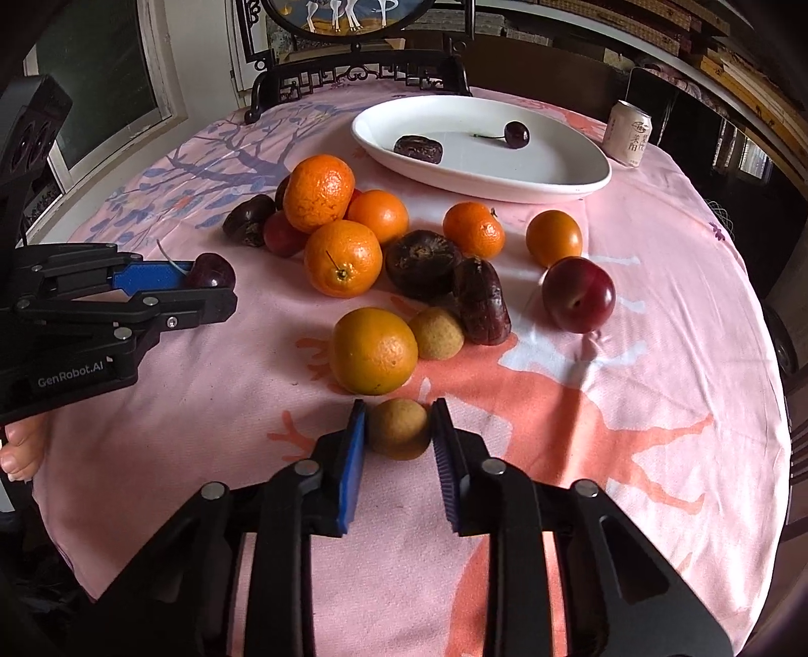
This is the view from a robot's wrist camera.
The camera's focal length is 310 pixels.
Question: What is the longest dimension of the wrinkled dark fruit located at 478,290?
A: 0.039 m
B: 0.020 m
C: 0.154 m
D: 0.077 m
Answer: A

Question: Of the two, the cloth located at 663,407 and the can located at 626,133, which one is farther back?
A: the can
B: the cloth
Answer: A

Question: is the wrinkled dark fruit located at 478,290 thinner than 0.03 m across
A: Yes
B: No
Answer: A

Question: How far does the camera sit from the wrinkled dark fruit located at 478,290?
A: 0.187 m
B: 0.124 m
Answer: B

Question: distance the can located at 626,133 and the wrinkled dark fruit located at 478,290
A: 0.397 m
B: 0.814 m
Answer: A

